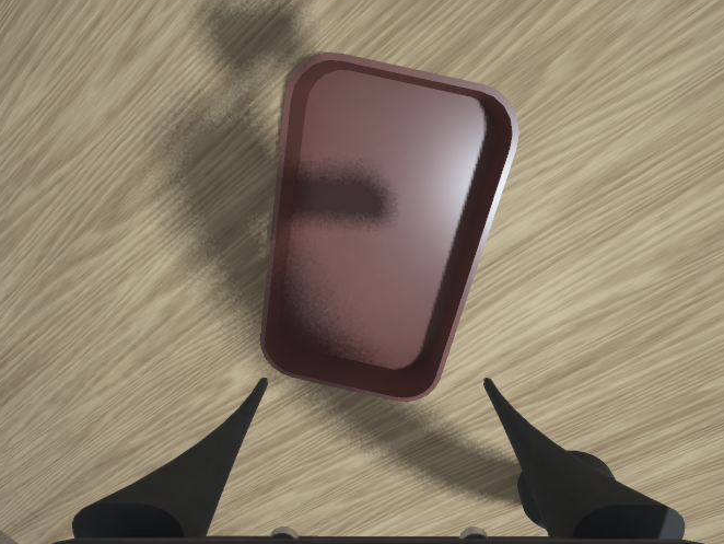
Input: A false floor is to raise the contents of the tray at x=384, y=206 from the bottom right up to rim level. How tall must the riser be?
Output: 1.5 inches
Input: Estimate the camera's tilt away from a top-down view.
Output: 21°
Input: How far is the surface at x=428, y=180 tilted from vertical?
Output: 90°
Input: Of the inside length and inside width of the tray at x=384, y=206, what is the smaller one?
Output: 5.4 inches
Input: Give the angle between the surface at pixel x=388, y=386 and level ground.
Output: 90°
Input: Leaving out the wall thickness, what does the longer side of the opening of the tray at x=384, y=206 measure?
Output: 8.9 inches
